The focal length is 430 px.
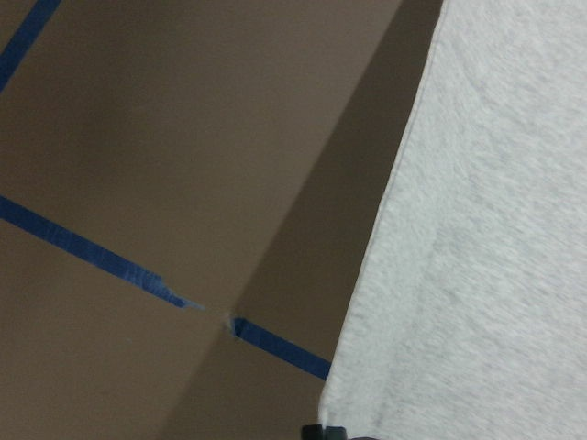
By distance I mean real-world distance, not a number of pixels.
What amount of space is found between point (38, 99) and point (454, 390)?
27.6cm

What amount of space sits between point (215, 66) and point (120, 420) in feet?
0.63

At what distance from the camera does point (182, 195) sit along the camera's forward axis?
22.7 cm

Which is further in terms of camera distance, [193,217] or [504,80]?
[504,80]

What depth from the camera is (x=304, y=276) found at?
23.5cm

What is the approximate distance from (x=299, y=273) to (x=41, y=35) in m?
0.18

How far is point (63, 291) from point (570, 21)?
1.098 feet

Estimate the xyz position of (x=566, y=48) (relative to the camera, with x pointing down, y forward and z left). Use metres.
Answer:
(-0.109, 0.264, -0.169)

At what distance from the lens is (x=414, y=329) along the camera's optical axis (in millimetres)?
242

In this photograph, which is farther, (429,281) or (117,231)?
(429,281)

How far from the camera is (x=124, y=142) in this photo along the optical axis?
0.22m

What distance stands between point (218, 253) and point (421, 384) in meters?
0.14

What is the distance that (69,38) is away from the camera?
0.729 feet

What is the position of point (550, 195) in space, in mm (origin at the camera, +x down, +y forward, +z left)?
(-16, 258, -155)

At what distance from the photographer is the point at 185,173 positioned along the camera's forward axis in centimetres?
22.8

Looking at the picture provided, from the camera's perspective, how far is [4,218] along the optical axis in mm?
214

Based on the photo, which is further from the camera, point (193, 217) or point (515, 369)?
point (515, 369)

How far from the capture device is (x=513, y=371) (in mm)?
250

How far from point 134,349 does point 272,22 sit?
0.19m

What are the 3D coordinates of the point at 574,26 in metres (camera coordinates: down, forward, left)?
(-0.123, 0.265, -0.176)

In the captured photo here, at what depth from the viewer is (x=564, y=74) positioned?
0.862ft
